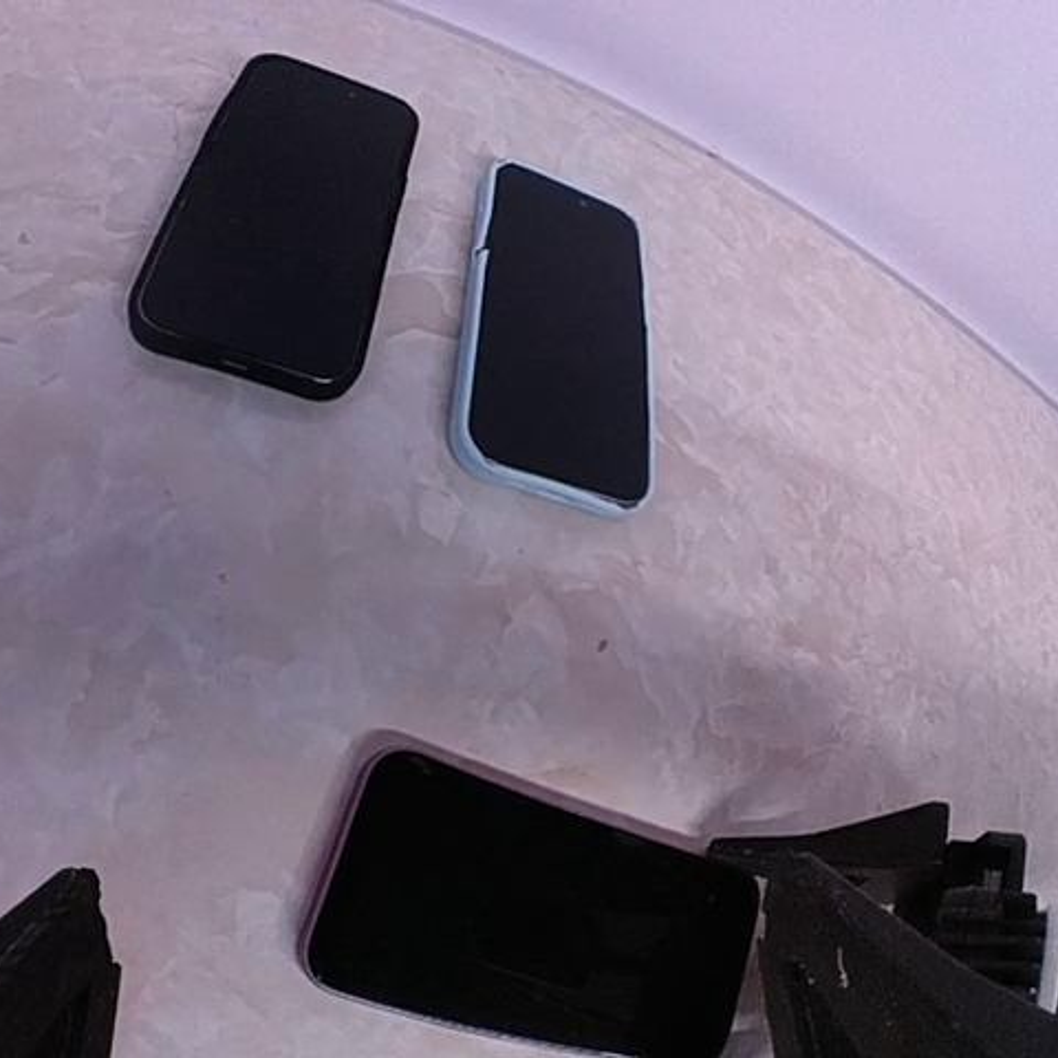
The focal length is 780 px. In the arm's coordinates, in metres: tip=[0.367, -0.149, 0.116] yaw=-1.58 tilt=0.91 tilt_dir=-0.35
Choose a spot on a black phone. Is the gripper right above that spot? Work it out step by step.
Black phone: at (490, 909)
Where the gripper would land: (271, 875)
Error right in the picture ~ 0.060 m
Error up in the picture ~ -0.011 m
Picture right, in the arm's axes = (cos(yaw), sin(yaw)) = (cos(-1.58), sin(-1.58)) = (-0.009, -1.000)
Picture up, in the arm's axes = (-sin(yaw), cos(yaw)) = (1.000, -0.009)
Move = error right * picture right + error up * picture up = 0.060 * (-0.009, -1.000) + (-0.011) * (1.000, -0.009) = (-0.012, -0.060) m
Target = tip + move = (0.367, -0.149) + (-0.012, -0.060) = (0.355, -0.209) m
Length of the move = sqrt((-0.012)**2 + (-0.060)**2) = 0.061 m
Lined up (within 0.02 m)? 0.061 >= 0.02, so no
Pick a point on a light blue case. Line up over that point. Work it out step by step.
Light blue case: at (483, 468)
Where the gripper would land: (271, 875)
Error right in the picture ~ 0.061 m
Error up in the picture ~ 0.122 m
Picture right, in the arm's axes = (cos(yaw), sin(yaw)) = (cos(-1.58), sin(-1.58)) = (-0.009, -1.000)
Picture up, in the arm's axes = (-sin(yaw), cos(yaw)) = (1.000, -0.009)
Move = error right * picture right + error up * picture up = 0.061 * (-0.009, -1.000) + 0.122 * (1.000, -0.009) = (0.121, -0.062) m
Target = tip + move = (0.367, -0.149) + (0.121, -0.062) = (0.488, -0.211) m
Length of the move = sqrt(0.121**2 + (-0.062)**2) = 0.136 m
Lined up to begin with (within 0.02 m)? 0.136 >= 0.02, so no
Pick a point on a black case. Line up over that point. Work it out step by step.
Black case: at (186, 347)
Where the gripper would land: (271, 875)
Error right in the picture ~ -0.034 m
Error up in the picture ~ 0.147 m
Picture right, in the arm's axes = (cos(yaw), sin(yaw)) = (cos(-1.58), sin(-1.58)) = (-0.009, -1.000)
Picture up, in the arm's axes = (-sin(yaw), cos(yaw)) = (1.000, -0.009)
Move = error right * picture right + error up * picture up = -0.034 * (-0.009, -1.000) + 0.147 * (1.000, -0.009) = (0.147, 0.033) m
Target = tip + move = (0.367, -0.149) + (0.147, 0.033) = (0.514, -0.116) m
Length of the move = sqrt(0.147**2 + 0.033**2) = 0.151 m
Lined up to begin with (within 0.02 m)? 0.151 >= 0.02, so no
